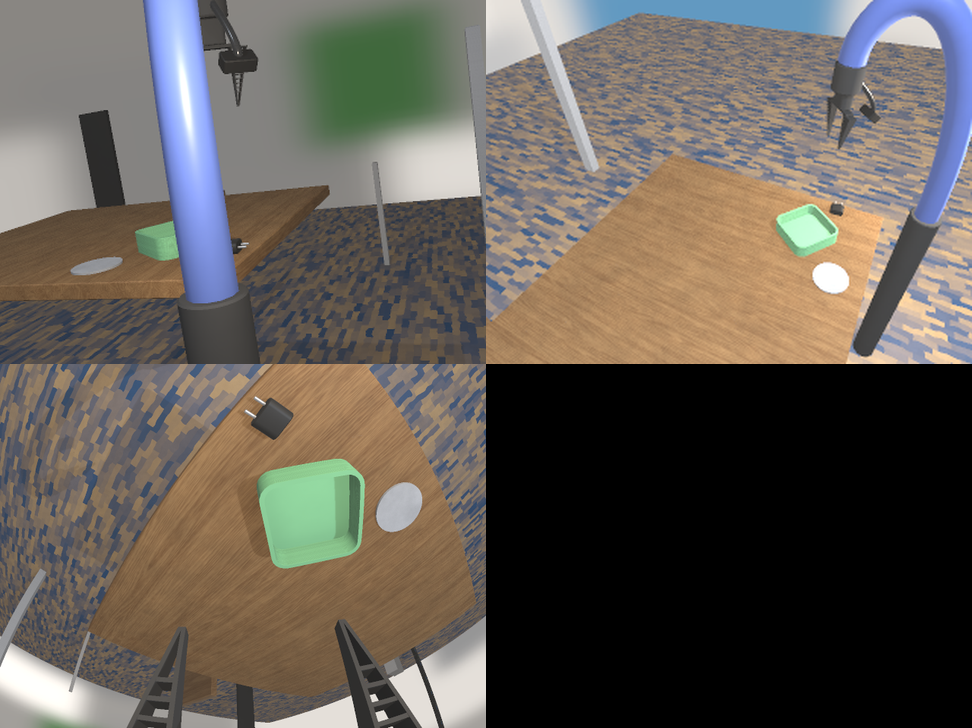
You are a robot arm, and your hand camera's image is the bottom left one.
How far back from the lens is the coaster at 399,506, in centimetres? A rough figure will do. ~35 centimetres.
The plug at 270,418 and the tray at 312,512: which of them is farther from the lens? The tray.
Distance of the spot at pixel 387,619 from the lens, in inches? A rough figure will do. ~23 inches.
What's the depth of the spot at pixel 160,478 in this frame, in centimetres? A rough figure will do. ~120 centimetres.
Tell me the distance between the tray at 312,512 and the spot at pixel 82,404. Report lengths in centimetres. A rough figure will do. ~122 centimetres.
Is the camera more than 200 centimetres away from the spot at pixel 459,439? No.
